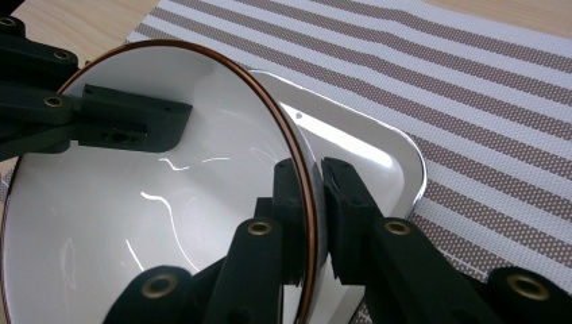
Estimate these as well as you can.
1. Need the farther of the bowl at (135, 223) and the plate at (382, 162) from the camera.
I'd go with the plate.
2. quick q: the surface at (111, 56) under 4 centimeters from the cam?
No
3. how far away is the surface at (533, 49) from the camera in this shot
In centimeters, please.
Looks like 19.1 centimeters.
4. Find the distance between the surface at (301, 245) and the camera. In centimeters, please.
I'd say 7.3 centimeters.
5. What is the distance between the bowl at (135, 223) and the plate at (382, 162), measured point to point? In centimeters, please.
It comes to 14.4 centimeters.
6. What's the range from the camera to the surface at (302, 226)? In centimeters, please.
Close to 7.3 centimeters.
